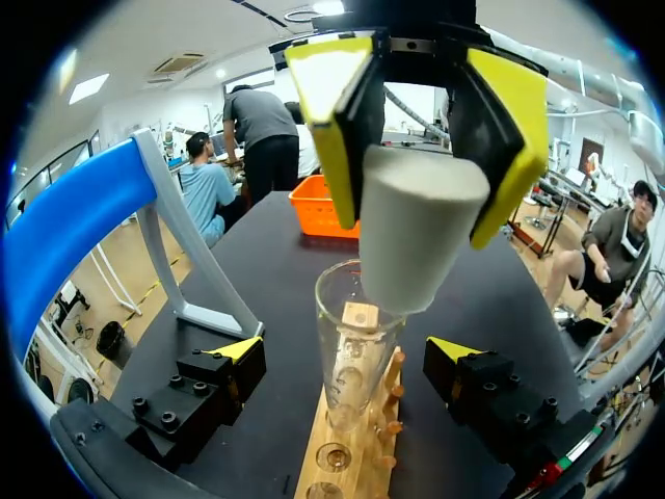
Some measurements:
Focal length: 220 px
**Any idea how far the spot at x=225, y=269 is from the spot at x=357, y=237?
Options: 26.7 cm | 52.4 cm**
26.7 cm

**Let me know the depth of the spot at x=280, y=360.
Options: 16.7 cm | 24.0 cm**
24.0 cm

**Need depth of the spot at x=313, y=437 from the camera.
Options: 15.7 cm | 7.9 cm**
15.7 cm

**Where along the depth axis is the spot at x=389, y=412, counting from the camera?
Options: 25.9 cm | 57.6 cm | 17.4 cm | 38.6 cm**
17.4 cm

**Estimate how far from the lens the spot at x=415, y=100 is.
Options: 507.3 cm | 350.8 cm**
350.8 cm

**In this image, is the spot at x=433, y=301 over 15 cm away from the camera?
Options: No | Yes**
Yes

